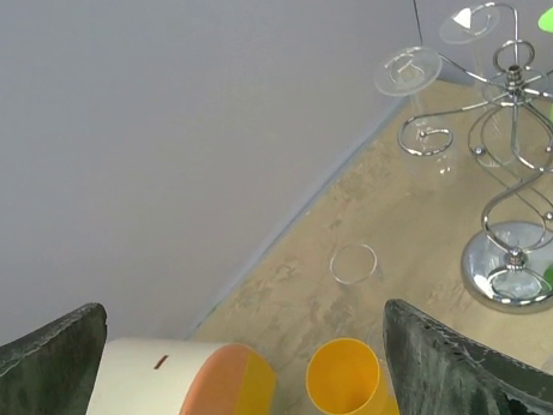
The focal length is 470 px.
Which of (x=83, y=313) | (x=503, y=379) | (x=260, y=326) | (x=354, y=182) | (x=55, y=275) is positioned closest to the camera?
(x=503, y=379)

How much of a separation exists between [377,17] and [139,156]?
527 mm

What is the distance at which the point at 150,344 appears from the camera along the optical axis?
0.542 m

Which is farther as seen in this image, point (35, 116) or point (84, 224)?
point (84, 224)

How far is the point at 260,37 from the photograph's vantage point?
2.412ft

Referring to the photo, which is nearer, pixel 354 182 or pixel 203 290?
pixel 203 290

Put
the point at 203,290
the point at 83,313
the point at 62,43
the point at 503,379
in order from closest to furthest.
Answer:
the point at 503,379, the point at 83,313, the point at 62,43, the point at 203,290

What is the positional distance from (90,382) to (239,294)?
27.73 inches

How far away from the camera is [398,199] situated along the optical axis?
0.832 meters

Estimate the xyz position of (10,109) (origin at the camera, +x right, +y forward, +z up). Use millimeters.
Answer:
(-309, 538, 113)

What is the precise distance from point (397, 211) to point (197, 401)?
0.502 m

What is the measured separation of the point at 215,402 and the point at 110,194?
331 millimetres

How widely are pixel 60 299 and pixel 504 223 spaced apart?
2.181 ft

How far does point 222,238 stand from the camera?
81.5cm

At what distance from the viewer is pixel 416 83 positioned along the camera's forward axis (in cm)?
48.5

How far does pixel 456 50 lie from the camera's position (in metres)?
0.957

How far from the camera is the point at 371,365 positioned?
0.519 metres

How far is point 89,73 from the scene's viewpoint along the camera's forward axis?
584 mm

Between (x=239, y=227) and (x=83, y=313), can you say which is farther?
(x=239, y=227)

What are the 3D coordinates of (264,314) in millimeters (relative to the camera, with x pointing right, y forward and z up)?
(-21, 782, -182)

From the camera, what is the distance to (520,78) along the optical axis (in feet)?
1.458

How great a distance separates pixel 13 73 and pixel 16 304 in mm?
297

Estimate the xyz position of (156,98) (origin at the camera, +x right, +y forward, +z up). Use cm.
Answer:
(-16.7, 65.4, 15.0)
